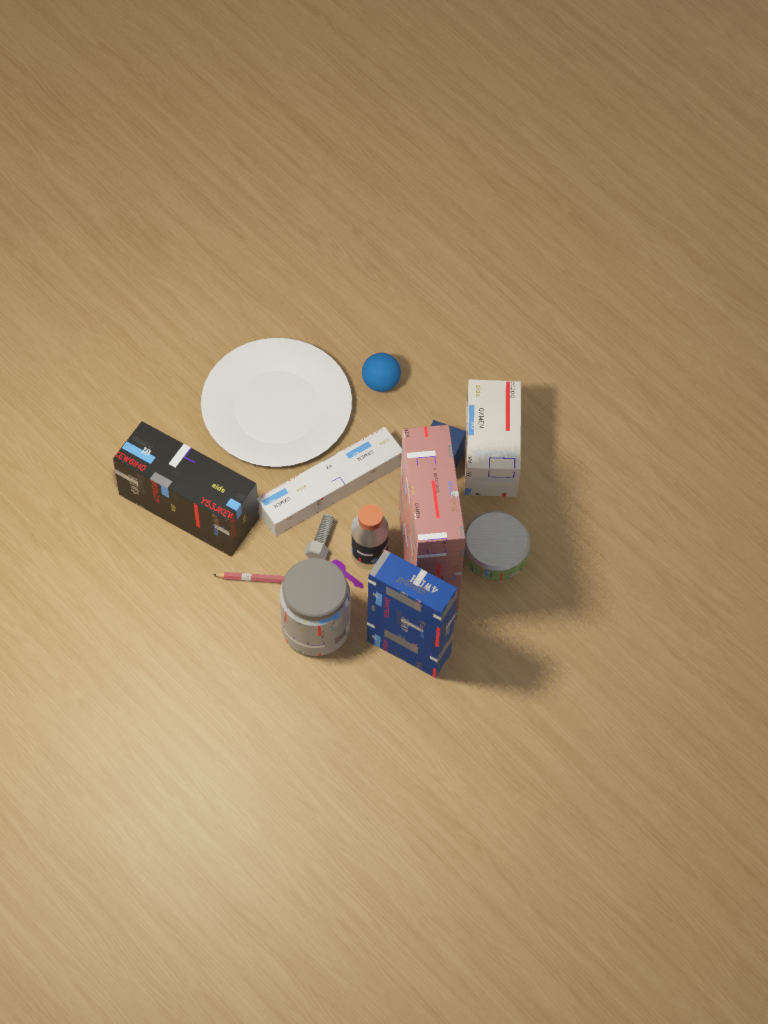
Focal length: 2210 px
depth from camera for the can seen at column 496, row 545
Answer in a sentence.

The distance between the lens and the can seen at column 496, row 545 is 2.78 m.

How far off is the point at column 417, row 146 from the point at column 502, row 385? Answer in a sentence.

A straight line from the point at column 502, row 385 to the point at column 417, row 146 would be 0.46 m long.

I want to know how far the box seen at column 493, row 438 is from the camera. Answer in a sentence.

The box seen at column 493, row 438 is at a depth of 2.81 m.

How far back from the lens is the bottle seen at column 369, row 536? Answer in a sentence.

In this image, the depth of the bottle seen at column 369, row 536 is roughly 2.73 m.

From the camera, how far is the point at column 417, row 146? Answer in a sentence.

The camera sees the point at column 417, row 146 at a depth of 3.12 m.

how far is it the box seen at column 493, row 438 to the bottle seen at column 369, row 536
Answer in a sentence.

The Euclidean distance from the box seen at column 493, row 438 to the bottle seen at column 369, row 536 measures 0.22 m.

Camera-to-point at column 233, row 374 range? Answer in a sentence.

The point at column 233, row 374 appears at a camera distance of 2.92 m.

